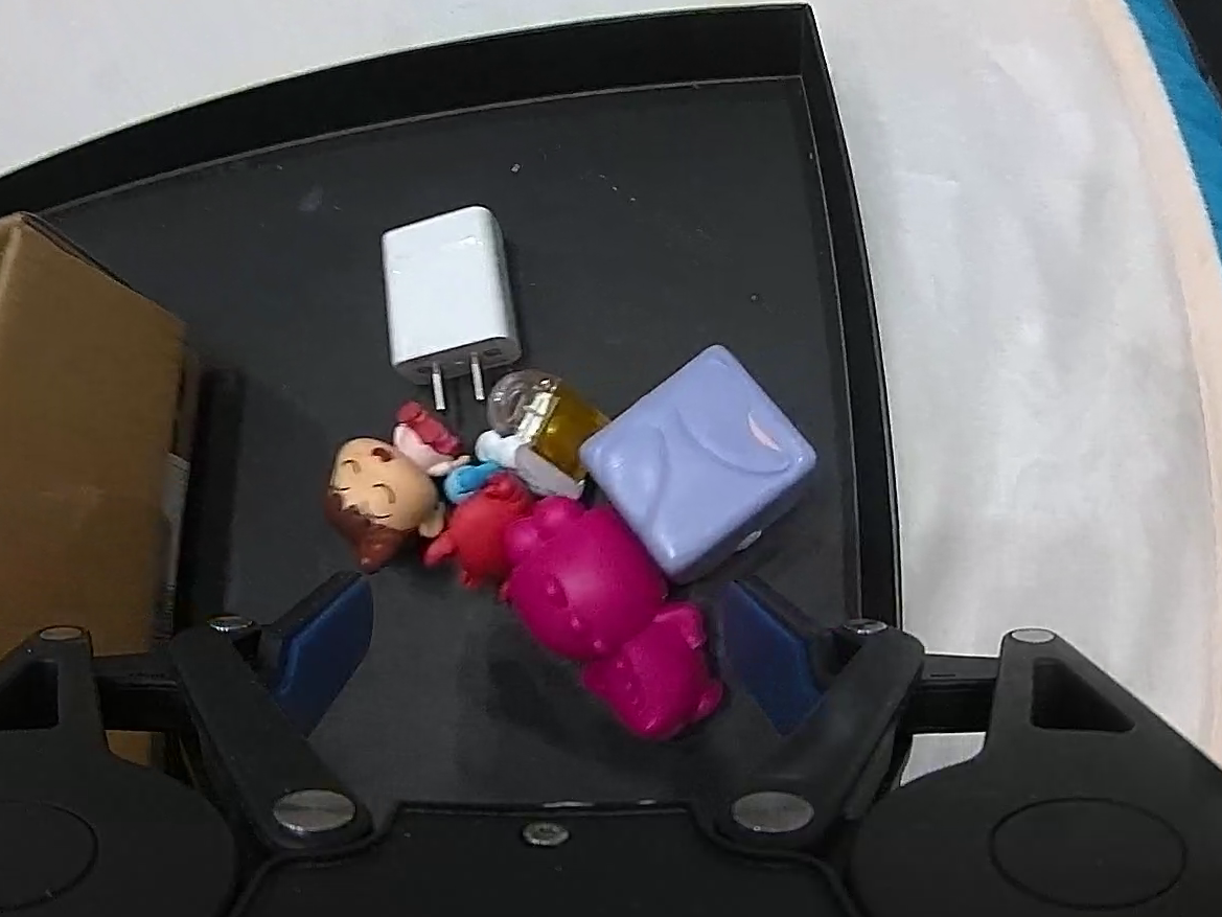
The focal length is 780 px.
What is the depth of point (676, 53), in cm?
24.5
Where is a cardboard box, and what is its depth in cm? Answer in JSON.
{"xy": [32, 432], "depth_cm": 17.4}
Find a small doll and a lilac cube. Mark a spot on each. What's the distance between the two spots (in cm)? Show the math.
Small doll: at (390, 497), depth ≈ 20.3 cm
Lilac cube: at (701, 479), depth ≈ 17.0 cm
Offset across the image ≈ 7.6 cm
Depth offset = 20.3 − 17.0 = 3.3 cm
Distance = √(offset across the image² + depth offset²) = √(7.6² + 3.3²) = 8.3 cm
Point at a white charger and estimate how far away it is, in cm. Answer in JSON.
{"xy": [451, 296], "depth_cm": 22.9}
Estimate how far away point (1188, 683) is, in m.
0.149
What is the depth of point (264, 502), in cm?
24.5
